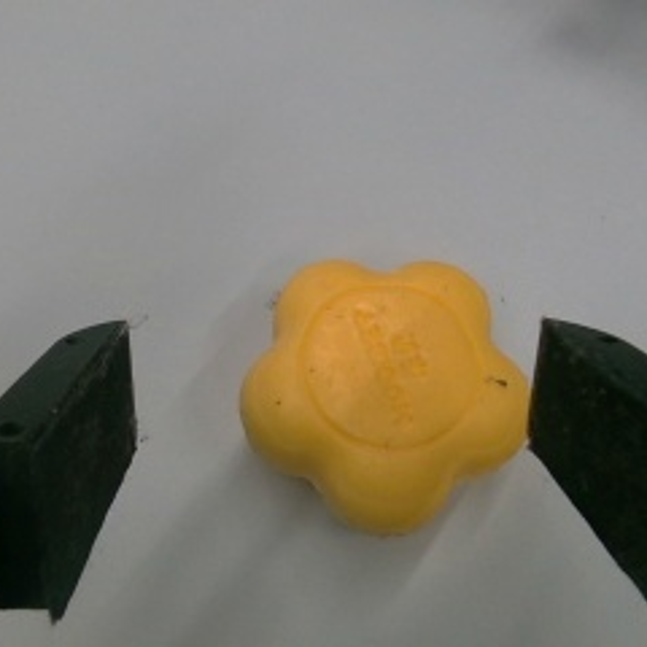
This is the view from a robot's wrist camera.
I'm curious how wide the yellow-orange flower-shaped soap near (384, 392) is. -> 6.1 cm.
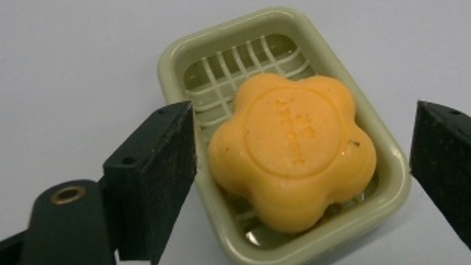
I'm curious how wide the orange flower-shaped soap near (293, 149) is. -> 5.9 cm.
